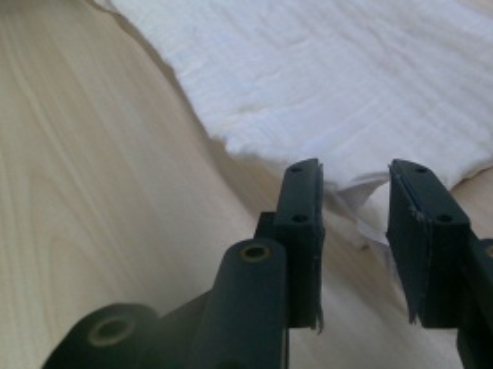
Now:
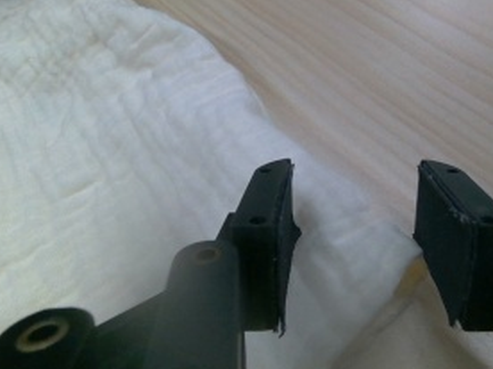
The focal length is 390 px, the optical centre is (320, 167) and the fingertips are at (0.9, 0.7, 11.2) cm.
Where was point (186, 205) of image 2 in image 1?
[392, 48]
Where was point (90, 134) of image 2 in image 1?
[297, 11]
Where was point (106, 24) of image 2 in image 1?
out of view
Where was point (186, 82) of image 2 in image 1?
out of view
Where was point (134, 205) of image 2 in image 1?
[345, 52]
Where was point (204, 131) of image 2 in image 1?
out of view
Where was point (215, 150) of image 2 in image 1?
[416, 9]
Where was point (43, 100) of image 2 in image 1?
out of view
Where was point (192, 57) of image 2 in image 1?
out of view
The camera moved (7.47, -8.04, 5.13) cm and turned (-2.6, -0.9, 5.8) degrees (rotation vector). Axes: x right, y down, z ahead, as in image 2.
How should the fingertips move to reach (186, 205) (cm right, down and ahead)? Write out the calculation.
Same point in image 1: (392, 48)
Lens distortion: small
Corrected for the turn = (392, 48) rotated by (2.6, 0.9, -5.8) degrees = (386, 21)
Disparity in x = 386 - 186 = 200 px
Pixels from centre = 386 - 320 = 66 px
Depth = (focal length * move right - pixels from centre * move ahead) / disparity = (390 * 7.47 - 66 * 5.13) / 200 = (2913.3 - 338.58) / 200 = 2574.72 / 200 = 12.9 cm
Right of the camera = (x - centre x) * depth / focal length = (186 - 320) * 12.9 / 390 = -4.4 cm
Down from the camera = (y - centre y) * depth / focal length = (205 - 167) * 12.9 / 390 = 1.3 cm
From the fingertips = (right, down, depth) - fingertips = (-4.4, 1.3, 12.9) - (0.9, 0.7, 11.2) = (-5.3, 0.6, 1.7) cm
Between the fingers? no
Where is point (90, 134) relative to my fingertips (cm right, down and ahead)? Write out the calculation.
Same point in image 1: (297, 11)
Lens distortion: small
Corrected for the turn = (297, 11) rotated by (2.6, 0.9, -5.8) degrees = (286, -7)
Disparity in x = 286 - 90 = 196 px
Pixels from centre = 286 - 320 = -34 px
Depth = (focal length * move right - pixels from centre * move ahead) / disparity = (390 * 7.47 - (-34) * 5.13) / 196 = (2913.3 - (-174.42)) / 196 = 3087.72 / 196 = 15.8 cm
Right of the camera = (x - centre x) * depth / focal length = (90 - 320) * 15.8 / 390 = -9.3 cm
Down from the camera = (y - centre y) * depth / focal length = (134 - 167) * 15.8 / 390 = -1.3 cm
From the fingertips = (right, down, depth) - fingertips = (-9.3, -1.3, 15.8) - (0.9, 0.7, 11.2) = (-10.2, -2.0, 4.6) cm
Between the fingers? no
